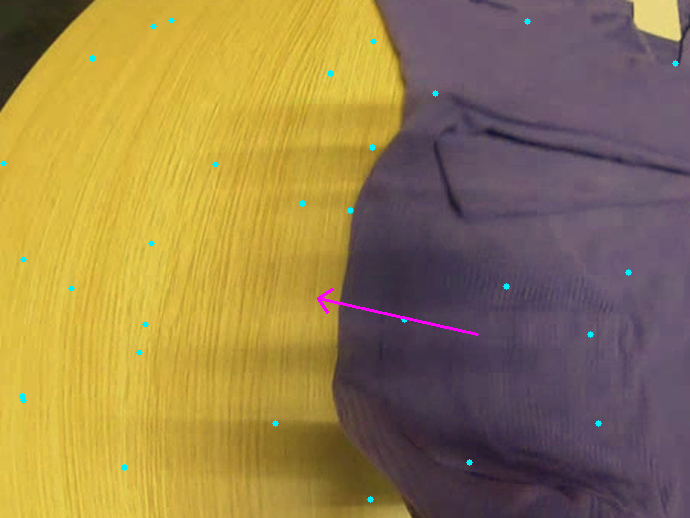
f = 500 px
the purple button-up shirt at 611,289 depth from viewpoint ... 10 in
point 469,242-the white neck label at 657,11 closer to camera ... point 469,242
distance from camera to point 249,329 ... 10 in
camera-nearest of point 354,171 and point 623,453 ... point 623,453
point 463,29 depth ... 14 in
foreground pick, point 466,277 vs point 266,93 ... point 466,277
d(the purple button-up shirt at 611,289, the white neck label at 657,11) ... 15 in
